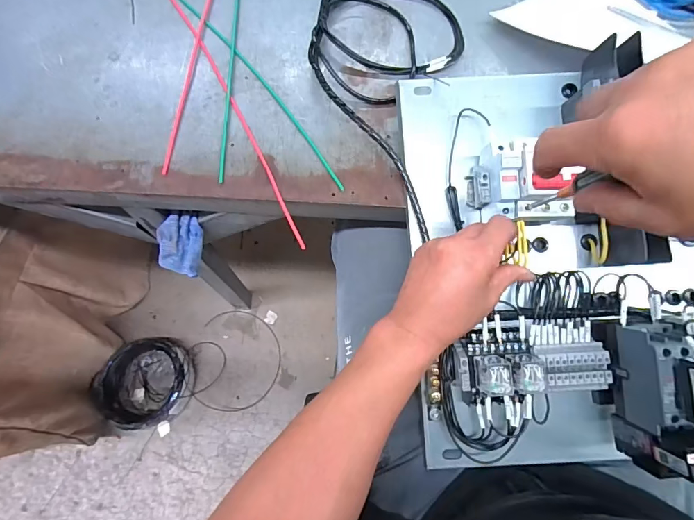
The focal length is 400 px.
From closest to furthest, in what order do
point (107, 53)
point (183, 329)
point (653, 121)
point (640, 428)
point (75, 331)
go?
point (653, 121), point (640, 428), point (107, 53), point (75, 331), point (183, 329)

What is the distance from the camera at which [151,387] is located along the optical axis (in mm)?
934

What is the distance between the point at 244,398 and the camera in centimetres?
94.9

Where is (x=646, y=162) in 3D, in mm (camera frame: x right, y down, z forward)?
(132, -44, 178)

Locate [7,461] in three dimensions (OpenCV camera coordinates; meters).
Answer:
(-0.739, 0.436, 0.883)

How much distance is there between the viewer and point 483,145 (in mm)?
439

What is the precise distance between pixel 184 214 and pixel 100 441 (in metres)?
0.685

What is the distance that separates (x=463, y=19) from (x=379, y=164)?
25.4 centimetres

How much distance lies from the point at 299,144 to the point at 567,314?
332 mm

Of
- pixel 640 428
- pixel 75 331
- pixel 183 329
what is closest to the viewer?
pixel 640 428

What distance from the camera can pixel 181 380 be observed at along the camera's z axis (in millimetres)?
897

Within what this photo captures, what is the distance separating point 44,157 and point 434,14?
1.700ft

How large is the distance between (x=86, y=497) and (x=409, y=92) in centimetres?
102.2

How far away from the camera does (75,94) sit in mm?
476

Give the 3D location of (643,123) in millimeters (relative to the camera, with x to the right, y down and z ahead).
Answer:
(130, -60, 175)

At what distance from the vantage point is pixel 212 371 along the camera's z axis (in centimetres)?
96.0

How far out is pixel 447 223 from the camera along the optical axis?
450 mm

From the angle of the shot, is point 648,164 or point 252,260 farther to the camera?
point 252,260

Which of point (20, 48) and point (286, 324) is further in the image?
point (286, 324)

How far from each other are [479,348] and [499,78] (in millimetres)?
290

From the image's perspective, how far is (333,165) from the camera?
451mm

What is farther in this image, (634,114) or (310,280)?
(310,280)

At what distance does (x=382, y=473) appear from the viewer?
420 mm
